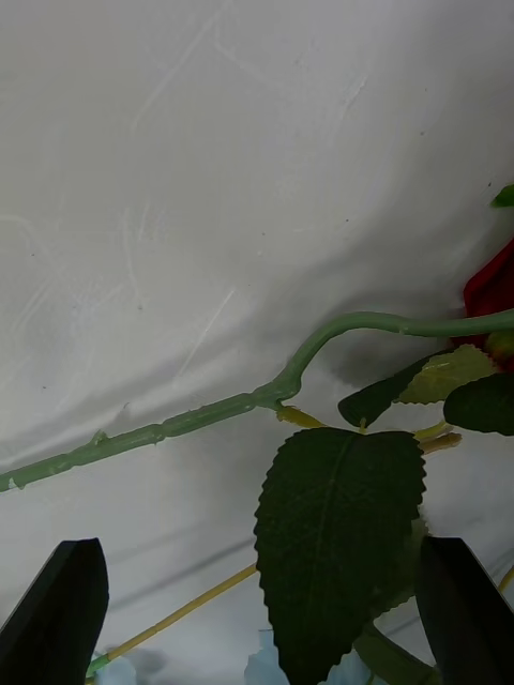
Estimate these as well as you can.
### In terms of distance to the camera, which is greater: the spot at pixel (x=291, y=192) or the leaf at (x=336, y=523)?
spot at pixel (x=291, y=192)

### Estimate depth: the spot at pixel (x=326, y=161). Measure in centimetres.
10

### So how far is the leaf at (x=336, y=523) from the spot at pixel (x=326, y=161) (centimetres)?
8

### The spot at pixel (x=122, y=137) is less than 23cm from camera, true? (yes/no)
yes

